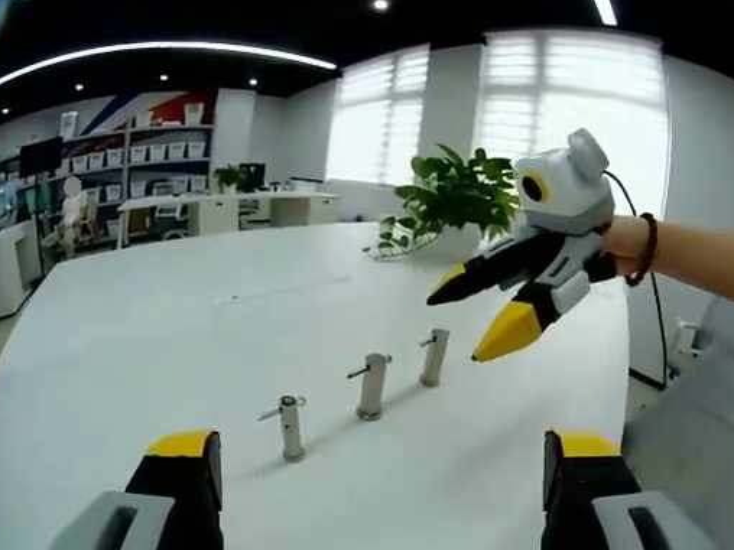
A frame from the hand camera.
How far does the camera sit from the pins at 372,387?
I'd estimate 0.8 ft.
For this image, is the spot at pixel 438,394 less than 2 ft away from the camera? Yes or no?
Yes.
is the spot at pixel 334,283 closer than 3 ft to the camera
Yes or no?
Yes.
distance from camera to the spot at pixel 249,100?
Its depth is about 14.8 ft.
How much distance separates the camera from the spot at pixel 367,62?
The spot at pixel 367,62 sits about 11.4 ft away.
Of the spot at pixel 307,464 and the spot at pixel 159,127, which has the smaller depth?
The spot at pixel 307,464 is closer.
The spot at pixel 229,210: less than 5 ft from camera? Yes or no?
No.
